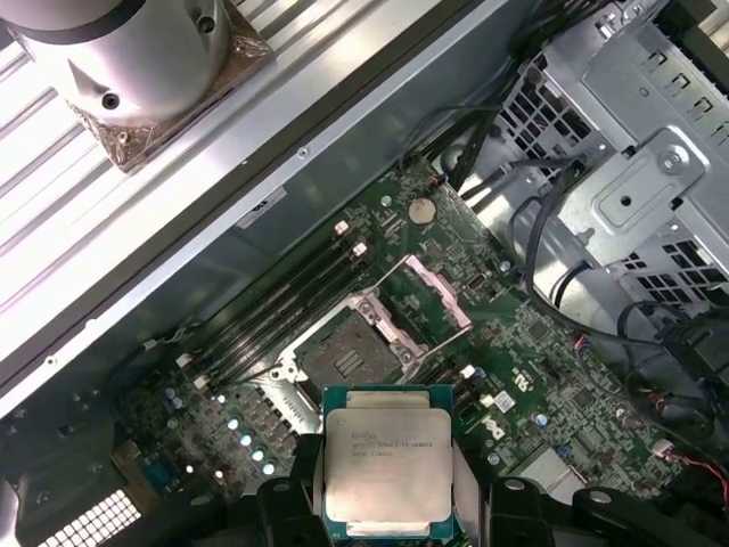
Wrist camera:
The cpu cover at pixel (x=447, y=299) is how far from the camera?
A. 42.6 centimeters
B. 28.4 centimeters
B
The point at (x=630, y=160) — depth?
A. 25.7 centimeters
B. 13.1 centimeters
C. 6.6 centimeters
D. 50.6 centimeters
A
What's the range from the camera to the point at (x=670, y=120)?
A. 25.8 centimeters
B. 15.6 centimeters
A
Is the point at (x=188, y=256) less than 30 centimeters from the camera?
A. Yes
B. No
A
